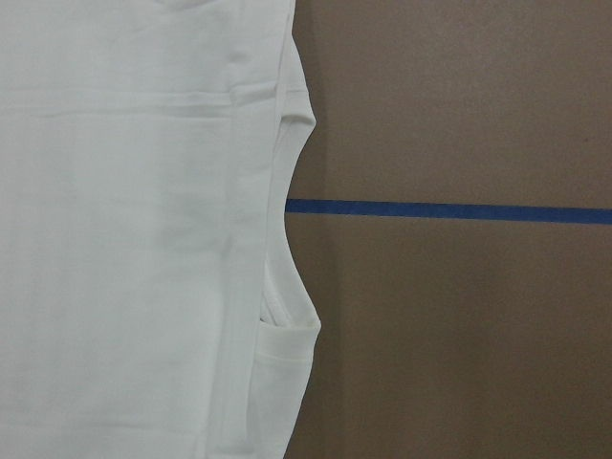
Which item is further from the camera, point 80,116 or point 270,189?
point 80,116

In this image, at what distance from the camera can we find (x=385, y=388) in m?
0.28

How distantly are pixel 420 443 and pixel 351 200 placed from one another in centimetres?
16.2

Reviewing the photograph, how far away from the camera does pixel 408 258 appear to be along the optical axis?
11.66 inches

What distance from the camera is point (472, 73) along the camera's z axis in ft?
1.02

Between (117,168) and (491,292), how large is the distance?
279 millimetres

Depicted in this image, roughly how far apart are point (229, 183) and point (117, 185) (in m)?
0.09

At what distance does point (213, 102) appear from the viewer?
0.33 metres

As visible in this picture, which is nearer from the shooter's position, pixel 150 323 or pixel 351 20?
pixel 150 323

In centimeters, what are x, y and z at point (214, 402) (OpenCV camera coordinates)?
(-6.1, 11.5, 29.1)

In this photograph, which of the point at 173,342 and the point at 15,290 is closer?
the point at 173,342

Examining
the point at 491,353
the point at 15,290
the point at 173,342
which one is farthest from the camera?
the point at 15,290

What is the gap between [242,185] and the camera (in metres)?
0.31

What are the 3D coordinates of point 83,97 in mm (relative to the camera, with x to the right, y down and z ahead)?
(-174, -102, 345)

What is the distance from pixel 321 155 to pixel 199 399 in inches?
7.33

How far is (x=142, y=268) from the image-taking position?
0.31 meters

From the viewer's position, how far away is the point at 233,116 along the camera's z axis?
0.33 metres

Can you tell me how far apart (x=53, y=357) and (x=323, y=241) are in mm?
208

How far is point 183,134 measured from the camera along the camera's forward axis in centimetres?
32.9

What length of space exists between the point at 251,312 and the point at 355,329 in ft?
0.23

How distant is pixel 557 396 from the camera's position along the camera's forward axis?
27.1 centimetres

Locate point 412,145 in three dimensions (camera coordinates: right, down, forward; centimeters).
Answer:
(7.4, -5.8, 30.9)

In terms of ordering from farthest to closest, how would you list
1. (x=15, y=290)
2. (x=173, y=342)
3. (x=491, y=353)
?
(x=15, y=290), (x=173, y=342), (x=491, y=353)
